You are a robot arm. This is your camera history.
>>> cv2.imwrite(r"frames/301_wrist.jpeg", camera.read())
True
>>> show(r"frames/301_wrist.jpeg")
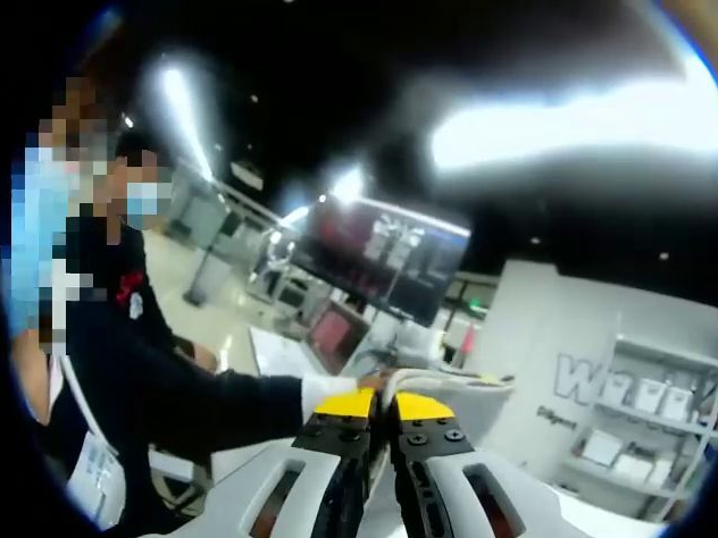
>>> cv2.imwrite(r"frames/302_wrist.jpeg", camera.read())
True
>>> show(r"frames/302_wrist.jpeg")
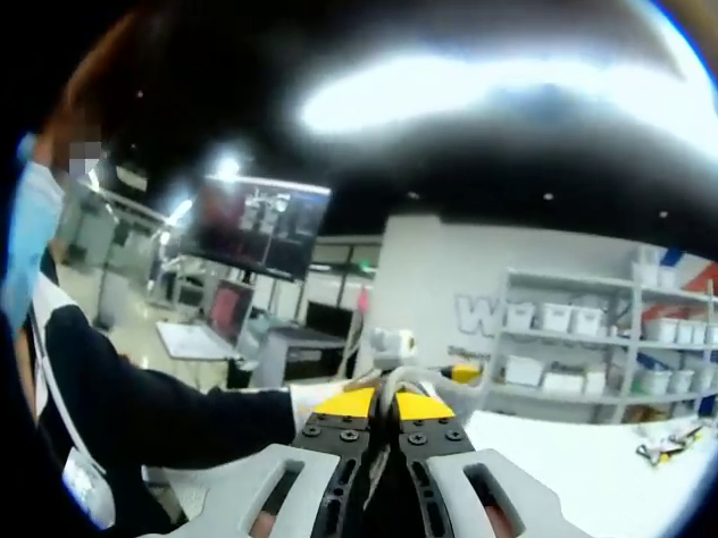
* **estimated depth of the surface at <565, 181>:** 1.71 m
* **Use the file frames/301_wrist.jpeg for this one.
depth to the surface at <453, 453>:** 0.06 m
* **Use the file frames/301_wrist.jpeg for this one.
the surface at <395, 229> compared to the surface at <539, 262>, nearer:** the surface at <395, 229>
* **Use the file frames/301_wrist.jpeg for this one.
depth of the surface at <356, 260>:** 0.85 m
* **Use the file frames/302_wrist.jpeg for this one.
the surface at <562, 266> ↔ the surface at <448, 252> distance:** 1.53 m
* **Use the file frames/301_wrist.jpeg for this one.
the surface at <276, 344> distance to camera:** 0.85 m
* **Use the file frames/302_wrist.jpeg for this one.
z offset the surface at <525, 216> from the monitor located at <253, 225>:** 1.65 m
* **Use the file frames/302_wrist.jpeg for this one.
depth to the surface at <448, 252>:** 2.98 m
